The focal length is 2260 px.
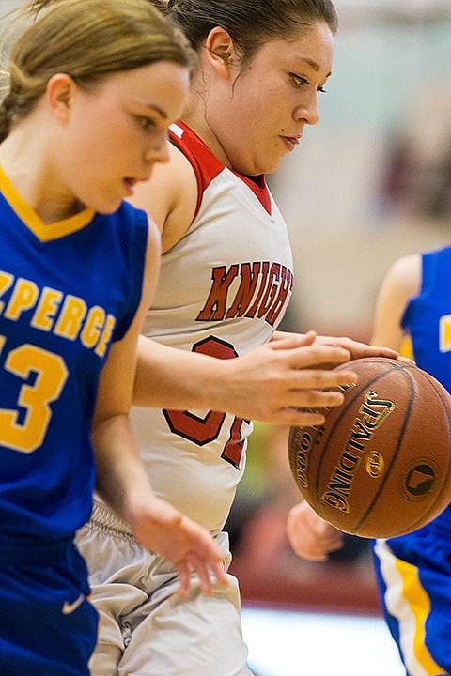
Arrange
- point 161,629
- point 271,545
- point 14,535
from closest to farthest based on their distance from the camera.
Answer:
point 14,535
point 161,629
point 271,545

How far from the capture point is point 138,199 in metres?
5.14

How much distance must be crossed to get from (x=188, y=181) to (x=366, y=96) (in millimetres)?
9770

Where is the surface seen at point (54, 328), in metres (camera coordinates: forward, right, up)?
(3.90, -0.30, 0.02)

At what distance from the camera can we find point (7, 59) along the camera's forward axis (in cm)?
517

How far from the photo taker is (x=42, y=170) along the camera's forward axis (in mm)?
4027

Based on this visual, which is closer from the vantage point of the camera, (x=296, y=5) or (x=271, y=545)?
(x=296, y=5)

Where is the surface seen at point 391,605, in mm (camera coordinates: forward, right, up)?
(6480, 475, -766)

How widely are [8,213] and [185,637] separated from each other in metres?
1.58

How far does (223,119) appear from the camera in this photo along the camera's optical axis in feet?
19.2

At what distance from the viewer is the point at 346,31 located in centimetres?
1490

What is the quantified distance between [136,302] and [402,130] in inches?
427

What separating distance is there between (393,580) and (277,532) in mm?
7699

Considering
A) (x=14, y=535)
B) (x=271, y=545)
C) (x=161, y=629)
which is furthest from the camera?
(x=271, y=545)

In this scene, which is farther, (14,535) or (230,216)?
(230,216)

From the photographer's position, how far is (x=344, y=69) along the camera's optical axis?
15.0 meters

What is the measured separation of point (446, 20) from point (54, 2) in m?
10.6

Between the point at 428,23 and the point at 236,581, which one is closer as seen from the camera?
the point at 236,581

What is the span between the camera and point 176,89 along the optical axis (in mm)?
3943

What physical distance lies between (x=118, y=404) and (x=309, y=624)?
8.81 m

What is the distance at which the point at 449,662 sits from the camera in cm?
602

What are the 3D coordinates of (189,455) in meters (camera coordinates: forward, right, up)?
(5.54, -0.09, -0.29)

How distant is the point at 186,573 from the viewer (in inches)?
153
